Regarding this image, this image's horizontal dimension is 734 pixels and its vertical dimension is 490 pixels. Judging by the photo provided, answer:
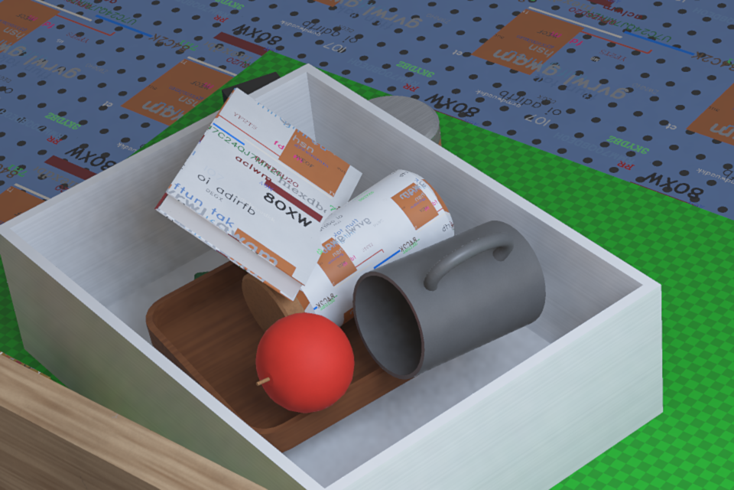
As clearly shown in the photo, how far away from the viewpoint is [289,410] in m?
1.575

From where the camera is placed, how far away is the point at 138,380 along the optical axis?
5.068 feet

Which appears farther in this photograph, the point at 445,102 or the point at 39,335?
the point at 445,102

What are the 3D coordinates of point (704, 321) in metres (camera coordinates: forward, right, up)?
(1.664, 0.256, -0.058)

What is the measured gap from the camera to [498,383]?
1.454 meters

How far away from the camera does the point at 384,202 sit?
1614 millimetres

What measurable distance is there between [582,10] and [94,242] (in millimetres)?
1835

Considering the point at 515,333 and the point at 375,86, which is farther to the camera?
the point at 375,86

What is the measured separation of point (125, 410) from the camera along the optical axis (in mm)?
1596

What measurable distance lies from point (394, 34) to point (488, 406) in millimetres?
2006

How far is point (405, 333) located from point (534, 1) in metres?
1.945

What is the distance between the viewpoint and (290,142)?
1666 millimetres

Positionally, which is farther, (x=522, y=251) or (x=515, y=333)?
(x=515, y=333)

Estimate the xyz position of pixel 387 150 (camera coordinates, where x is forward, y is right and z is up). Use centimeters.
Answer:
(172.0, 1.6, 7.4)

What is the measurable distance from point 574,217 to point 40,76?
178.2cm

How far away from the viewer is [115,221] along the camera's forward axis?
1.704m

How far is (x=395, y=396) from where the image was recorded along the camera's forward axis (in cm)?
162.7
